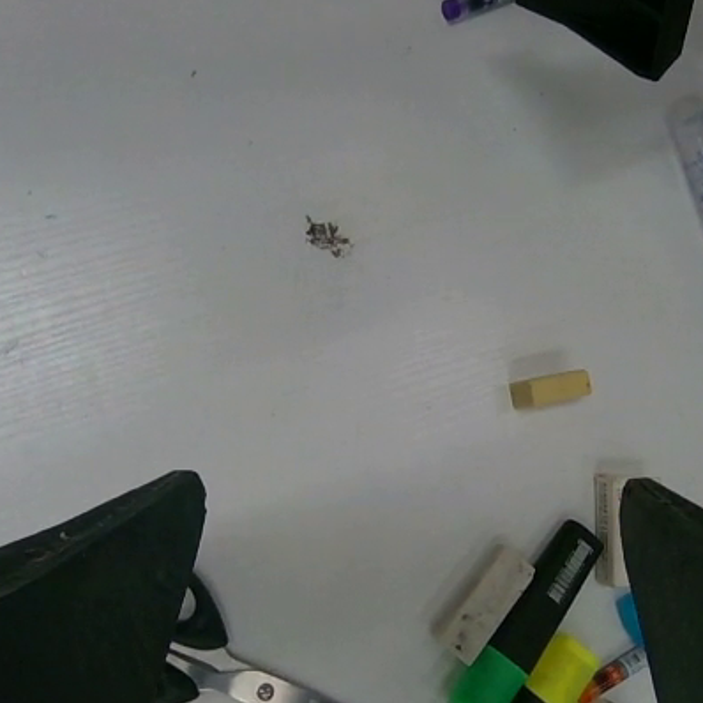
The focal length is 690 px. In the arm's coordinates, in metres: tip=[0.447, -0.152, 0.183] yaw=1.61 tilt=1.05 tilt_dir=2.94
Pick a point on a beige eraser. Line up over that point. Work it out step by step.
Beige eraser: pixel (543, 391)
Going straight down, the gripper lands at: (279, 491)
Offset right in the image ≈ 0.115 m
Offset up in the image ≈ 0.047 m
Image right, in the arm's axes = (cos(yaw), sin(yaw)) = (cos(1.61), sin(1.61)) = (-0.039, 0.999)
Image up, in the arm's axes = (-sin(yaw), cos(yaw)) = (-0.999, -0.039)
Move = offset right · image right + offset up · image up = 0.115 · (-0.039, 0.999) + 0.047 · (-0.999, -0.039) = (-0.051, 0.113) m
Goal = tip + move = (0.447, -0.152) + (-0.051, 0.113) = (0.396, -0.039) m
Length of the move = √((-0.051)² + 0.113²) = 0.124 m
Lined up before the move (within 0.02 m)? 0.124 ≥ 0.02, so no
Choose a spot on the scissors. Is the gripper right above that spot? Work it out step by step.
Scissors: pixel (198, 663)
Going straight down, the gripper lands at: (279, 491)
Offset right in the image ≈ -0.031 m
Offset up in the image ≈ -0.069 m
Image right, in the arm's axes = (cos(yaw), sin(yaw)) = (cos(1.61), sin(1.61)) = (-0.039, 0.999)
Image up, in the arm's axes = (-sin(yaw), cos(yaw)) = (-0.999, -0.039)
Move = offset right · image right + offset up · image up = -0.031 · (-0.039, 0.999) + (-0.069) · (-0.999, -0.039) = (0.070, -0.028) m
Goal = tip + move = (0.447, -0.152) + (0.070, -0.028) = (0.517, -0.180) m
Length of the move = √(0.070² + (-0.028)²) = 0.075 m
Lined up (within 0.02 m)? 0.075 ≥ 0.02, so no
